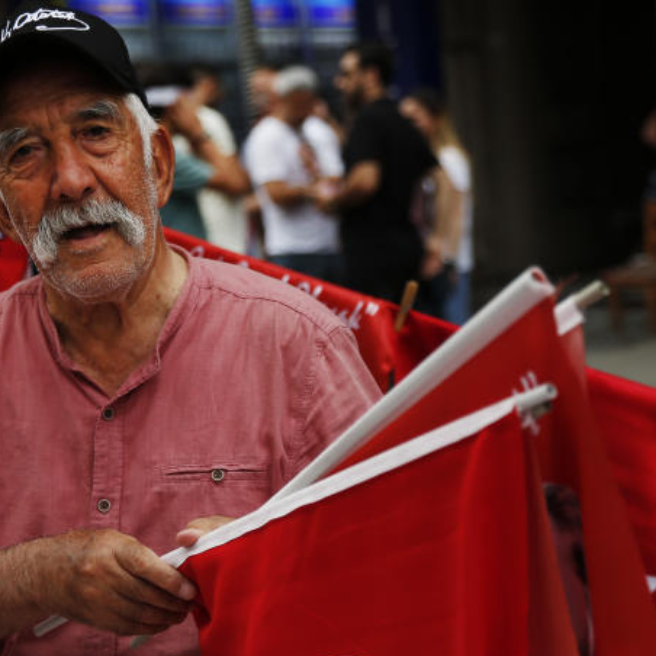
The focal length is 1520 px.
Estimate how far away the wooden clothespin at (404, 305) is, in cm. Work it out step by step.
Edges: (414, 279), (398, 332)
True size ≈ 10.4 cm
Apparent size = √((414 − 398)² + (332 − 279)²) = 55 px
Distance = focal length × true size / apparent size = 1520 × 10.4 / 55 = 287.4 cm
